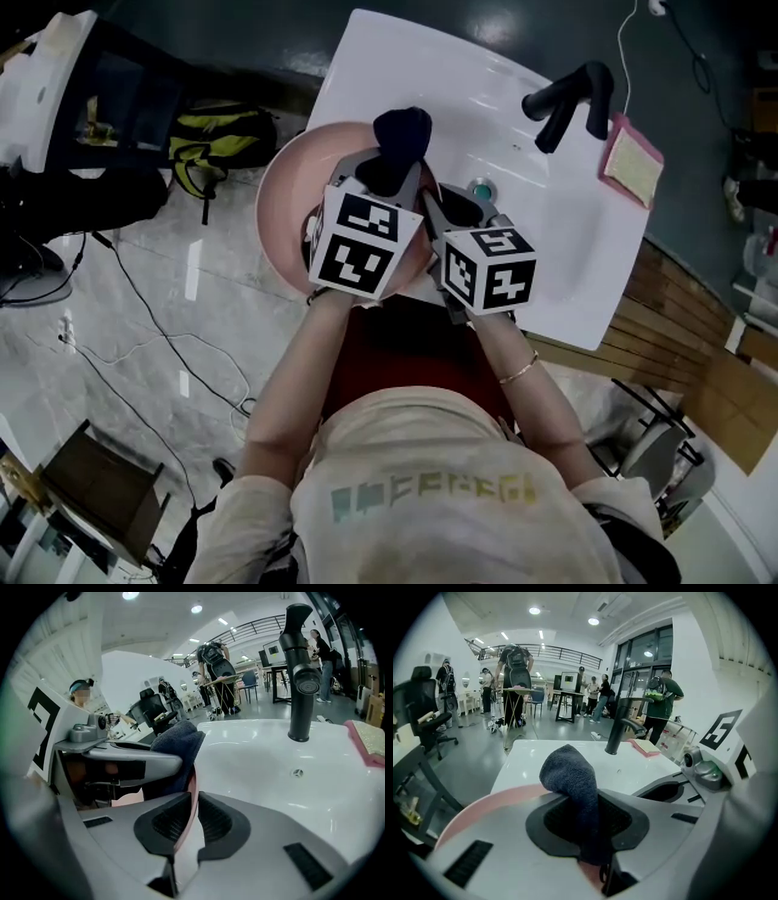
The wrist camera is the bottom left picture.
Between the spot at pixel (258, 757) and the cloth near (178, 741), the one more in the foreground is the cloth near (178, 741).
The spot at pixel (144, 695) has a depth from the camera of 1.648 metres.
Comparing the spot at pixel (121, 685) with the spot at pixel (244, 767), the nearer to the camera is the spot at pixel (244, 767).
